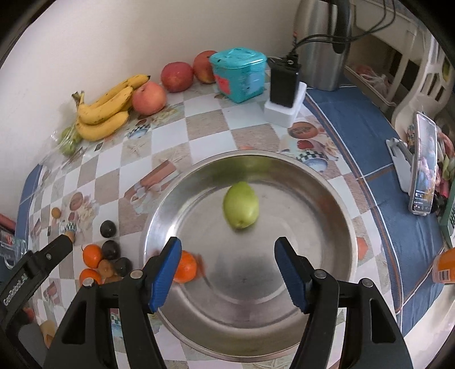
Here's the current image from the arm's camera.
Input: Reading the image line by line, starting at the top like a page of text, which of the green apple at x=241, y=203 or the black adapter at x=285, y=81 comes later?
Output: The green apple.
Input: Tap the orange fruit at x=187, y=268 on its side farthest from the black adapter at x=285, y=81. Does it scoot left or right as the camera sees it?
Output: Right.
